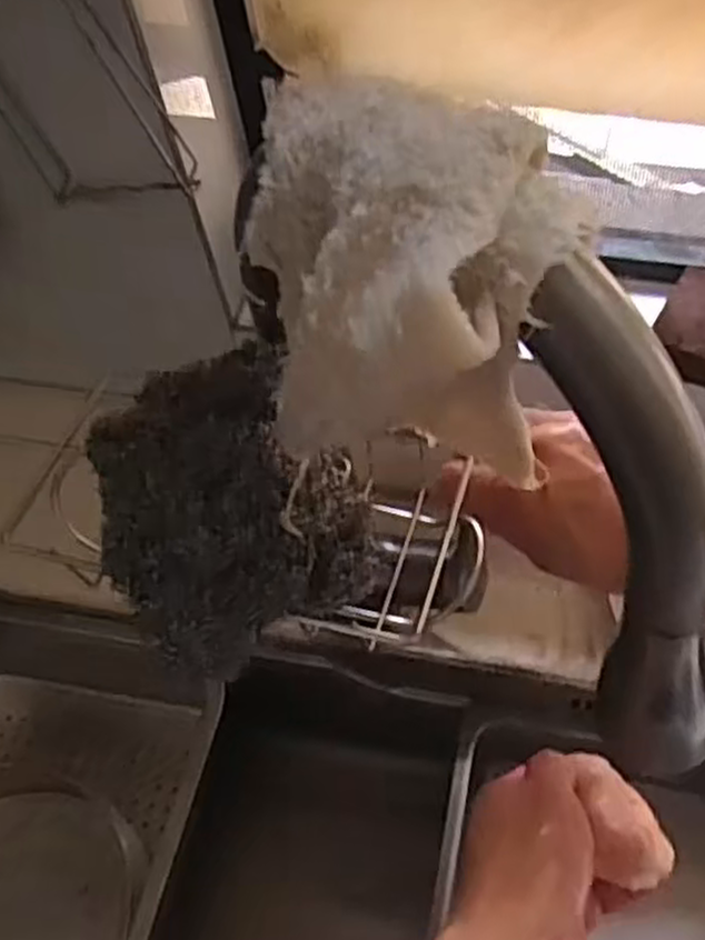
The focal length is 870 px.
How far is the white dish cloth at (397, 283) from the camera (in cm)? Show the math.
Edges: (355, 78), (355, 447)
Actual size ~ 9.5 cm
Size in the image = 447 - 78 = 369 px
Depth = focal length * actual size / size in the image = 870 * 9.5 / 369 = 22.4 cm
